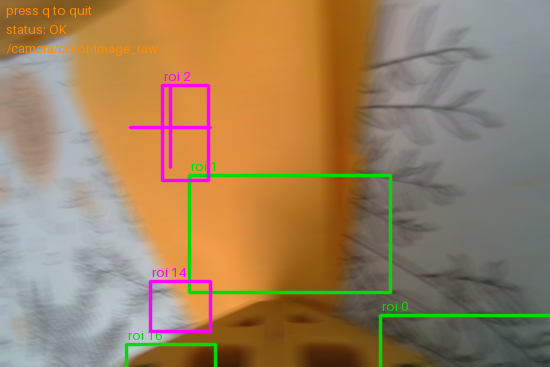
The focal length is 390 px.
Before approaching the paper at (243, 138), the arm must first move 0.007 m left and 0.042 m up.
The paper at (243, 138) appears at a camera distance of 0.085 m.
